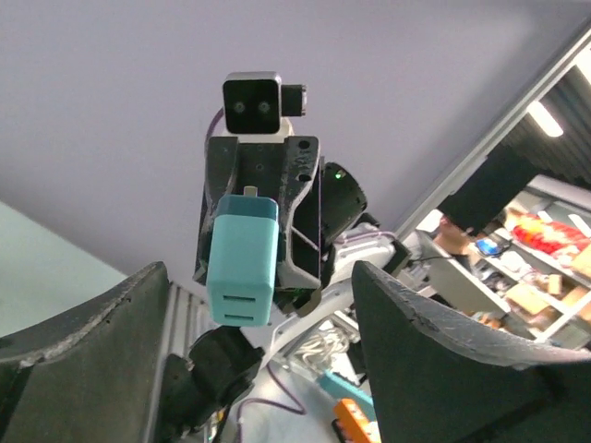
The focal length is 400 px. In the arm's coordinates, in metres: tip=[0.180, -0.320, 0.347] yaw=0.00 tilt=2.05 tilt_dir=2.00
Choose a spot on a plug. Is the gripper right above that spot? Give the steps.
Plug: pixel (243, 258)
Spot straight below the gripper: (254, 275)
Gap right in the image ≈ -0.006 m
Gap up in the image ≈ 0.007 m
Image right, in the arm's axes = (cos(yaw), sin(yaw)) = (cos(0.00), sin(0.00)) = (1.000, 0.000)
Image up, in the arm's axes = (-sin(yaw), cos(yaw)) = (0.000, 1.000)
Move = gap right × image right + gap up × image up = -0.006 × (1.000, 0.000) + 0.007 × (0.000, 1.000) = (-0.006, 0.007) m
Target = tip + move = (0.180, -0.320) + (-0.006, 0.007) = (0.174, -0.313) m
Length of the move = √((-0.006)² + 0.007²) = 0.009 m
Lined up (within 0.02 m)? 0.009 < 0.02, so yes
